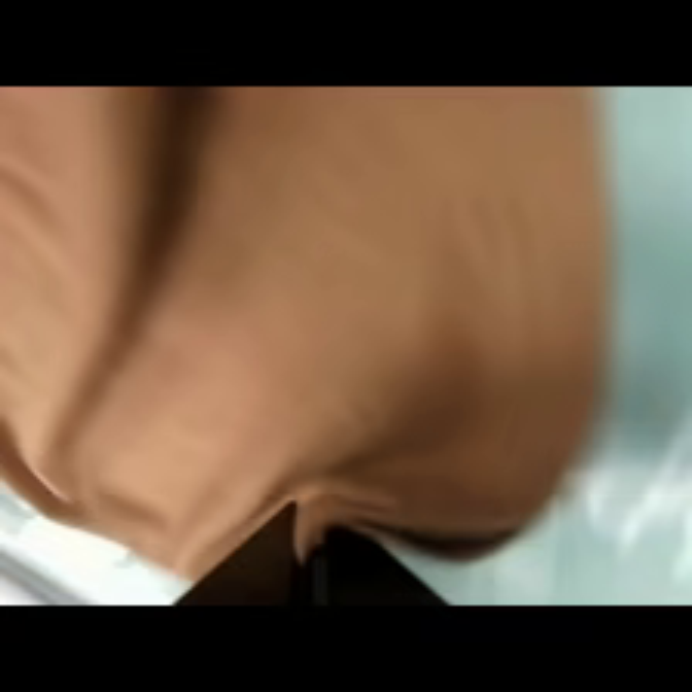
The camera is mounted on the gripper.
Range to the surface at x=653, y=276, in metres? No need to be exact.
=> 0.12m
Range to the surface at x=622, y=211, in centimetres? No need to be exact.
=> 12cm
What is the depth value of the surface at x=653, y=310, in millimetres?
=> 128mm
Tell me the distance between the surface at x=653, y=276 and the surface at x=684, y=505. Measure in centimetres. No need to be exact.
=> 5cm
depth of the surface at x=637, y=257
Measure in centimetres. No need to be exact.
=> 12cm
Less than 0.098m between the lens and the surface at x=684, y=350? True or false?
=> False
